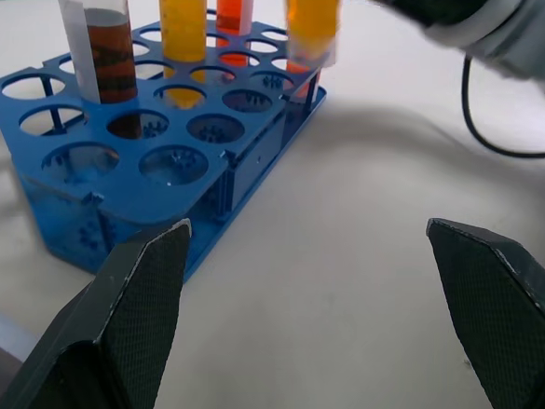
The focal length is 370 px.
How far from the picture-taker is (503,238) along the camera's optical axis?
77mm

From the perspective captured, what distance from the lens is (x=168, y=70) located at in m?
0.223

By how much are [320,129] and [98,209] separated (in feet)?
0.638

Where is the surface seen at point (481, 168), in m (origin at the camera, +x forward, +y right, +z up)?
(0.276, 0.160, 0.028)

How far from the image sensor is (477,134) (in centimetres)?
30.8

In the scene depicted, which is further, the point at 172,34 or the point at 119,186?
the point at 172,34

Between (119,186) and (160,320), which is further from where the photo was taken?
(119,186)

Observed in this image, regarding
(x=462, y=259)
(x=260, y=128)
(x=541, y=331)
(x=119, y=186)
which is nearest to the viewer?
(x=541, y=331)

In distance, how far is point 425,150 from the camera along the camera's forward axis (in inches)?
11.13

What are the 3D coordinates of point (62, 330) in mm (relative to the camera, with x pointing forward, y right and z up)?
(59, -34, -20)

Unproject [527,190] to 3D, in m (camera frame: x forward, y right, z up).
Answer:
(0.264, 0.187, 0.010)

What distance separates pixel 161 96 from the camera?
20.2 centimetres

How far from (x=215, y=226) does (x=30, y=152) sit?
0.085 meters

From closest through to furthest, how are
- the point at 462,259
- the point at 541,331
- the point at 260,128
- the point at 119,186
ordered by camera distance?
the point at 541,331
the point at 462,259
the point at 119,186
the point at 260,128

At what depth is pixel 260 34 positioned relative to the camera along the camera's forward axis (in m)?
0.285

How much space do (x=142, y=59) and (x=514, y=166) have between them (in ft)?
0.938

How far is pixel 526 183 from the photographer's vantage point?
271 millimetres

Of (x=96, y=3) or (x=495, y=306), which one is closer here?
(x=495, y=306)

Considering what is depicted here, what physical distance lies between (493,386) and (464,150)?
0.260m

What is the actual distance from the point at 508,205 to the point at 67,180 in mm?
268

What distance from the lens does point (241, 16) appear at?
0.898 feet

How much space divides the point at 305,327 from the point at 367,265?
0.167 feet

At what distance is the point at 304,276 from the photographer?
17.7cm
